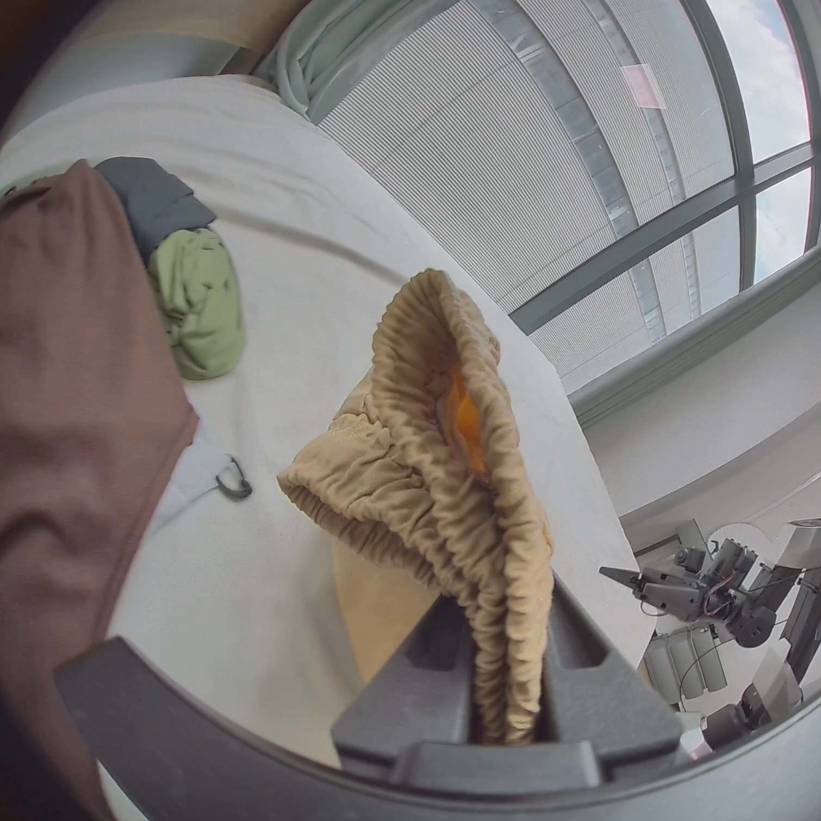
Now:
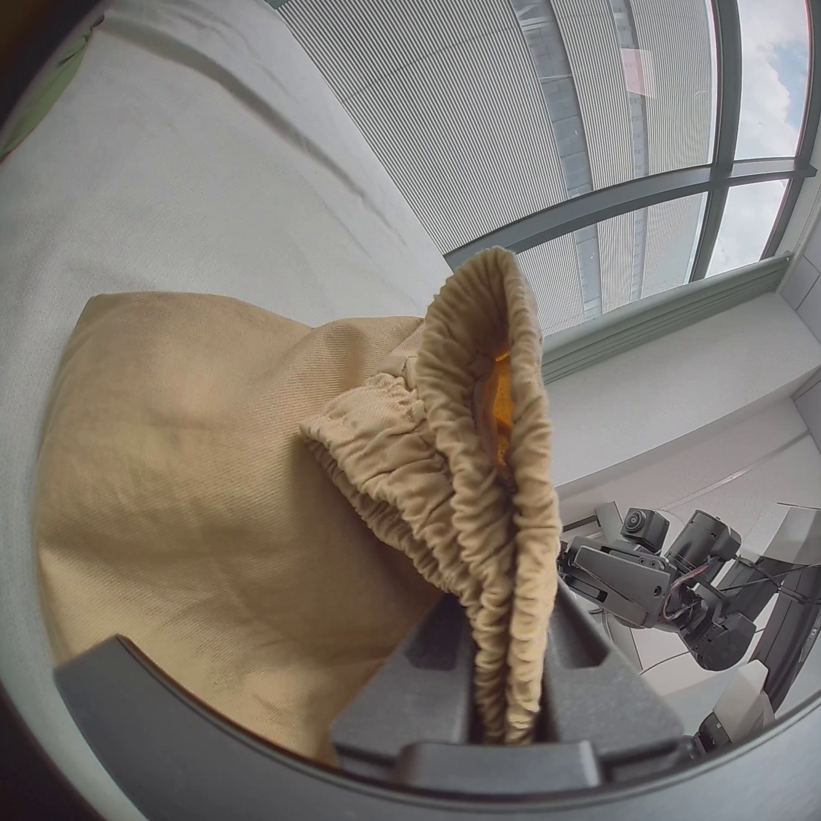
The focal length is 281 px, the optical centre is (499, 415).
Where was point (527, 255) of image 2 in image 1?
[585, 300]
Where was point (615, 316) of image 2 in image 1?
[676, 338]
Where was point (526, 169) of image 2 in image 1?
[571, 226]
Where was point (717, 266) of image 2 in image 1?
[763, 269]
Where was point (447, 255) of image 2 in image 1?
[512, 314]
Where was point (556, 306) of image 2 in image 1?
[622, 338]
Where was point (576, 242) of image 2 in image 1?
[631, 273]
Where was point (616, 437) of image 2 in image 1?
[692, 454]
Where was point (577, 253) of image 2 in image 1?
[633, 283]
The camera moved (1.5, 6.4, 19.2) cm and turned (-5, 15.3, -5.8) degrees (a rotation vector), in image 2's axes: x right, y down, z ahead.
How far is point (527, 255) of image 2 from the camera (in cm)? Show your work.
Same point in image 1: (585, 300)
Lens distortion: too large to triangulate
Depth by eye ≈ 127.5 cm
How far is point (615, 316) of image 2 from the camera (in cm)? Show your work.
Same point in image 1: (676, 338)
Lens distortion: too large to triangulate
Depth by eye ≈ 171.5 cm
